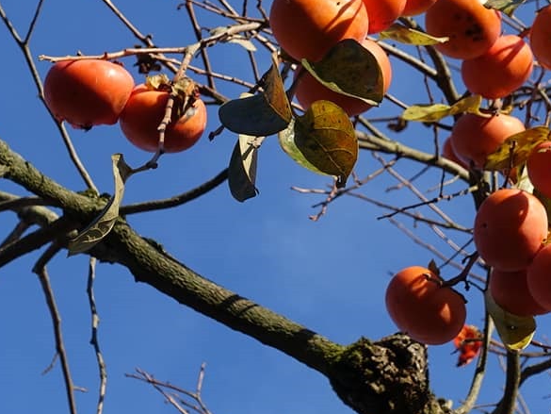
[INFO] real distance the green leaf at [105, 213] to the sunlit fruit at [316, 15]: 25.8 centimeters
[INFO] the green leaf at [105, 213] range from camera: 106.9 centimeters
